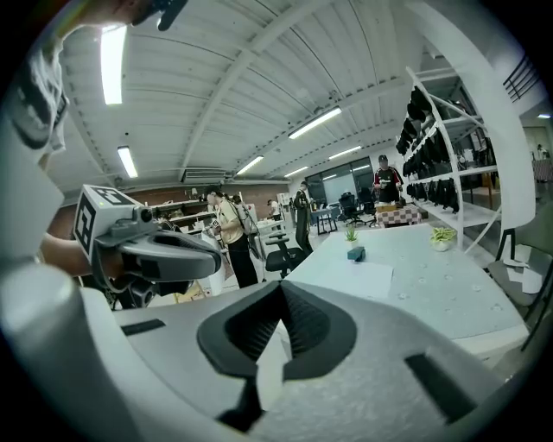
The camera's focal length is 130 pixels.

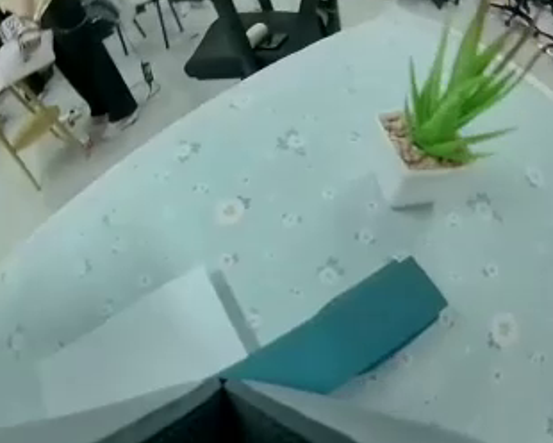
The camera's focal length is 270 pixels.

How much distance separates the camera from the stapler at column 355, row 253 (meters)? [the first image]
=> Roughly 0.40 m.
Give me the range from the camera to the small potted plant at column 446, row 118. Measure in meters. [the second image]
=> 0.12 m from the camera.
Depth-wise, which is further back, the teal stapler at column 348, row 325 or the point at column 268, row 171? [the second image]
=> The point at column 268, row 171 is further.
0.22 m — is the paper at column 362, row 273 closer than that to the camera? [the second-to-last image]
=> no
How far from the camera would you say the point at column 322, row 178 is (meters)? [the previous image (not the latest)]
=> 5.26 m.
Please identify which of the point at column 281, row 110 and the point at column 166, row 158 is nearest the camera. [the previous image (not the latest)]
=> Going with the point at column 281, row 110.
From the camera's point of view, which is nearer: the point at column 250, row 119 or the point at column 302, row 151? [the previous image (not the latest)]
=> The point at column 250, row 119, by the look of it.
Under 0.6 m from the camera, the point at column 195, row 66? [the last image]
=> no
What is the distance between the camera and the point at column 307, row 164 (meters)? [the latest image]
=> 0.21 m, roughly.
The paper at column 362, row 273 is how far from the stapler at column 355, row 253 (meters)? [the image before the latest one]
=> Around 0.07 m.
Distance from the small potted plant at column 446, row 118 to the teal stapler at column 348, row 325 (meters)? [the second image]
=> I'd say 0.11 m.
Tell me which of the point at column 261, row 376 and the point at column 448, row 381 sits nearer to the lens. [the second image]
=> Pretty sure it's the point at column 261, row 376.
